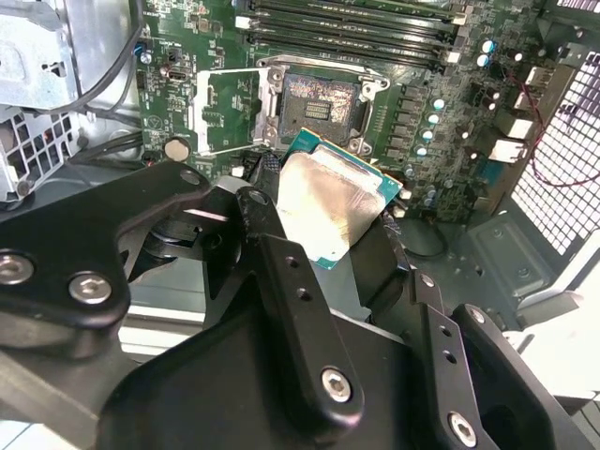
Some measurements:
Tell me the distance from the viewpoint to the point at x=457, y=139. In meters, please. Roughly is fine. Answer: 0.31m
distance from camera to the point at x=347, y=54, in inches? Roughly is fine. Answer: 11in
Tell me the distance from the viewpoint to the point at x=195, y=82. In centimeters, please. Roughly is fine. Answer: 29cm
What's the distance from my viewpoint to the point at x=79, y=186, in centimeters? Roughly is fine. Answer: 33cm
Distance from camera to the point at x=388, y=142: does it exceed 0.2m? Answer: Yes
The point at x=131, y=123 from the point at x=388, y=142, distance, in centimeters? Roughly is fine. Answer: 22cm
